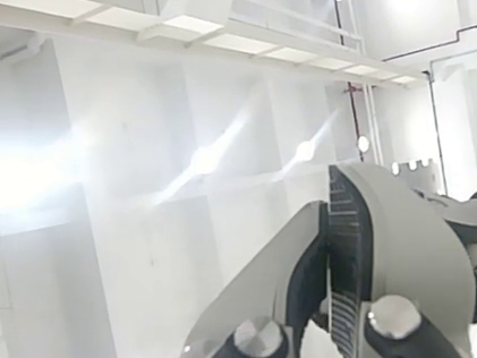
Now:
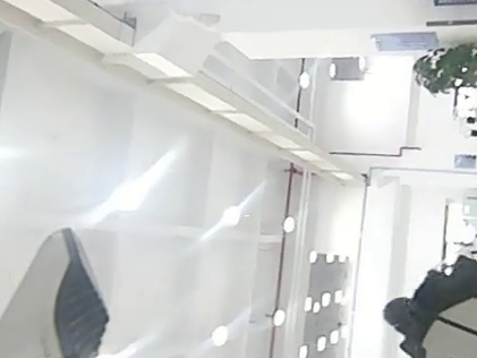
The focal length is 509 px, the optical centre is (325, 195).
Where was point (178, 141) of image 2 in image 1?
[234, 93]
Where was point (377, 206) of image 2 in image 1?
[448, 100]
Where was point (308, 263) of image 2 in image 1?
[394, 176]
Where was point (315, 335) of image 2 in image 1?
hidden
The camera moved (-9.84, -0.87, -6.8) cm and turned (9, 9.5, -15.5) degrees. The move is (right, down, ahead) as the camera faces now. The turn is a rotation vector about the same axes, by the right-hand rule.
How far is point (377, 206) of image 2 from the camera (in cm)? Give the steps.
In image 1: (448, 100)
Lens distortion: small
With the camera's turn undone = (448, 100) rotated by (-9, -9.5, 15.5) degrees = (371, 205)
Parallax in x = 371 - 377 = -6 px, too small to triangulate
Estimated depth ≈ 823.6 cm
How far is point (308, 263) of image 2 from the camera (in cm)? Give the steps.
In image 1: (394, 176)
Lens distortion: small
With the camera's turn undone = (394, 176) rotated by (-9, -9.5, 15.5) degrees = (302, 263)
Parallax in x = 302 - 308 = -6 px, too small to triangulate
Estimated depth ≈ 854.1 cm
